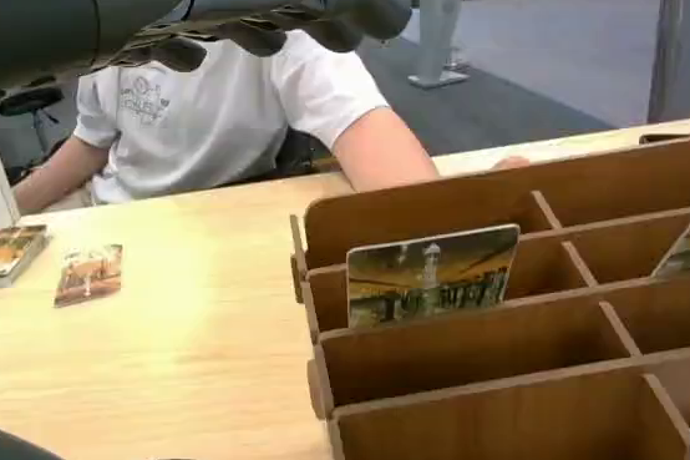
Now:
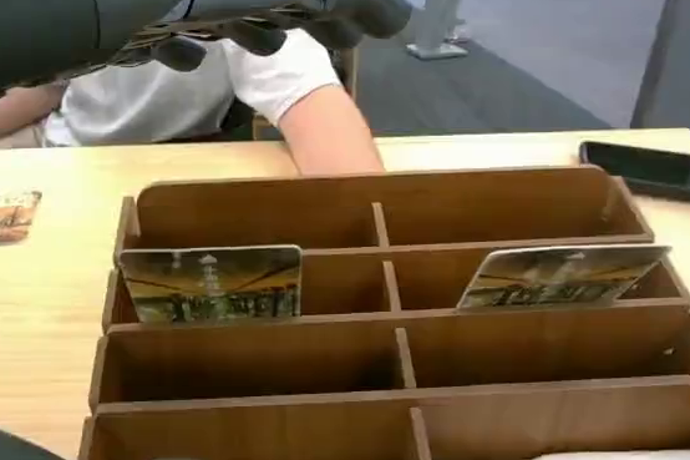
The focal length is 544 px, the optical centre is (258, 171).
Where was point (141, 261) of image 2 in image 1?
[367, 258]
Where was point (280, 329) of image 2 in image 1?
[489, 316]
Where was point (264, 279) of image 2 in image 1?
[479, 265]
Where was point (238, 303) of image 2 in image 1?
[448, 294]
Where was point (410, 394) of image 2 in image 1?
[642, 360]
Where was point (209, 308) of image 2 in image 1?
[418, 303]
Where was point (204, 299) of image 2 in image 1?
[417, 294]
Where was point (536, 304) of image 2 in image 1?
out of view
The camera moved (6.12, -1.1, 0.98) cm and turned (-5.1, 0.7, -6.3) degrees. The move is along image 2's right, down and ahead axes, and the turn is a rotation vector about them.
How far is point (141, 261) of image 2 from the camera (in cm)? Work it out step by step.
Match in image 1: (367, 258)
Lens distortion: small
With the camera's turn undone = (367, 258) rotated by (5.1, -0.7, 6.3) degrees = (352, 220)
Disparity in x = 352 − 141 = 211 px
Pixels from centre = 352 − 258 = 94 px
Depth = (focal length × move right − pixels from centre × move ahead) ÷ disparity = (544 × 6.12 − 94 × 0.98) ÷ 211 = (3329.28 − 92.12) ÷ 211 = 3237.16 ÷ 211 = 15.3 cm
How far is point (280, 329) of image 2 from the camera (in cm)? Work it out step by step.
Match in image 1: (489, 316)
Lens distortion: small
With the camera's turn undone = (489, 316) rotated by (5.1, -0.7, 6.3) degrees = (462, 288)
Disparity in x = 462 − 280 = 182 px
Pixels from centre = 462 − 258 = 204 px
Depth = (focal length × move right − pixels from centre × move ahead) ÷ disparity = (544 × 6.12 − 204 × 0.98) ÷ 182 = (3329.28 − 199.92) ÷ 182 = 3129.36 ÷ 182 = 17.2 cm
